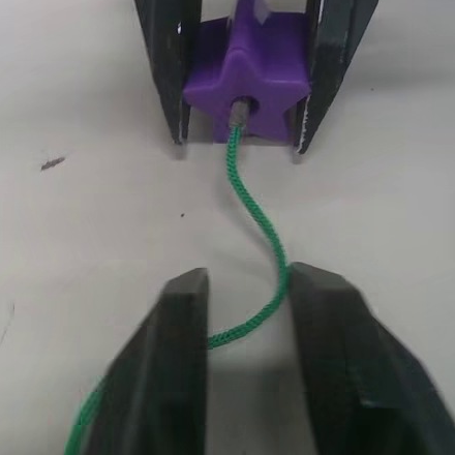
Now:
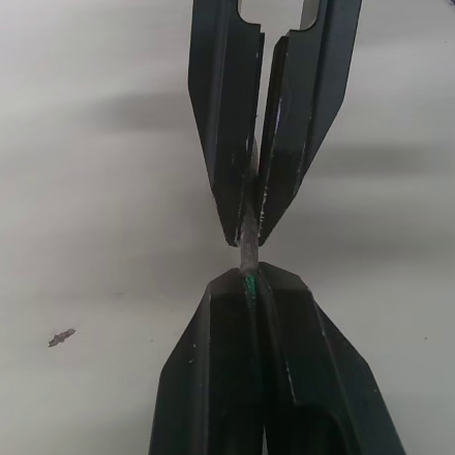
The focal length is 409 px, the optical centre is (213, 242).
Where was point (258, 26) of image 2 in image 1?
out of view
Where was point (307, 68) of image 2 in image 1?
out of view
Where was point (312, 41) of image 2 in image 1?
out of view
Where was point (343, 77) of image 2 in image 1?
out of view
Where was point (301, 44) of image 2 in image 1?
out of view
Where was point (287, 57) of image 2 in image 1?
out of view
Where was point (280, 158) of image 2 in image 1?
moved
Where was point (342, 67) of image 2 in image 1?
out of view
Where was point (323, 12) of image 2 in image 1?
out of view
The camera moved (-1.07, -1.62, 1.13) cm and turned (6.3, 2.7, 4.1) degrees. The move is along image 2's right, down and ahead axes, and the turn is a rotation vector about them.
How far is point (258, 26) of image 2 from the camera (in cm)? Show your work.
Match in image 1: out of view, so can't triangulate
Depth by eye ≈ 8.2 cm
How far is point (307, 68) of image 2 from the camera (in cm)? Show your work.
Match in image 1: out of view, so can't triangulate
Depth by eye ≈ 8.6 cm
